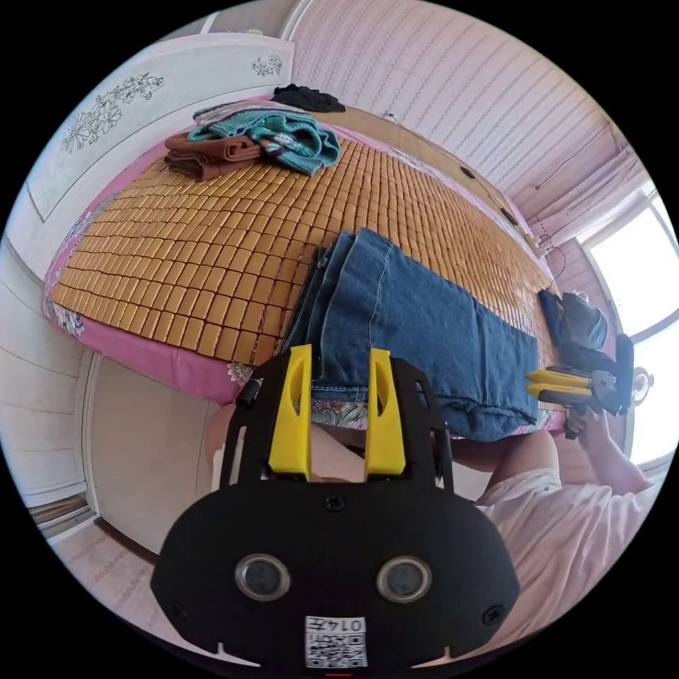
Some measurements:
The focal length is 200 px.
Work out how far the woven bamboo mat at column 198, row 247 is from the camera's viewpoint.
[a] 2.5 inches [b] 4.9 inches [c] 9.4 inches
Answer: [c] 9.4 inches
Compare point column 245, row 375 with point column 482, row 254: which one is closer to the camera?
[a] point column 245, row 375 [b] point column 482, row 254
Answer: [a] point column 245, row 375
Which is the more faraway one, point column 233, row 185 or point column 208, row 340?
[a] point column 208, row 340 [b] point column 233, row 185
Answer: [b] point column 233, row 185
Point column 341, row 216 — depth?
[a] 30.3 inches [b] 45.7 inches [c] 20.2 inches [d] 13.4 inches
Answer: [d] 13.4 inches
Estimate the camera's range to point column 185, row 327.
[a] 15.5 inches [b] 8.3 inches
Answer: [b] 8.3 inches
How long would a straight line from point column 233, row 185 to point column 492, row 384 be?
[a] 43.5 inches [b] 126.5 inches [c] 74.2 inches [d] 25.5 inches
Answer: [d] 25.5 inches
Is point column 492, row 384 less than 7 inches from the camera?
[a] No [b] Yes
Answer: [a] No
